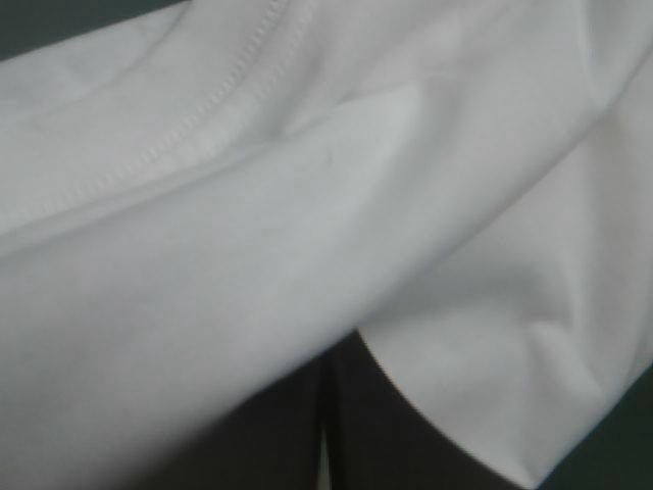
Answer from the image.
(1) dist the spot at pixel <321, 355> to the spot at pixel <336, 382>, in centimeters? Roughly is fine. Don't use digits.
Solution: one centimetre
(2) What distance separates the spot at pixel <336, 382> from the camera, in centimeters? Roughly is fine. Don't use digits.
Solution: nine centimetres
(3) Work out how far the spot at pixel <143, 23> is from the camera's viewpoint. I need it in centimeters. Roughly is fine. Don't use digits.
Solution: twelve centimetres
(4) distance camera the spot at pixel <297, 366>
I need it in centimeters. Roughly is fine. Don't use digits.
Solution: nine centimetres
(5) whats closer to the camera the spot at pixel <491, 459> or the spot at pixel <437, 450>
Solution: the spot at pixel <437, 450>
(6) distance from camera to the spot at pixel <356, 372>, in centimeters? Roughly is fine. Don't use digits.
Solution: nine centimetres
(7) Compute the norm of the vector from the spot at pixel <297, 366> to the spot at pixel <143, 23>. I need it in centimeters. Roughly is fine. Don't use digits.
Solution: nine centimetres
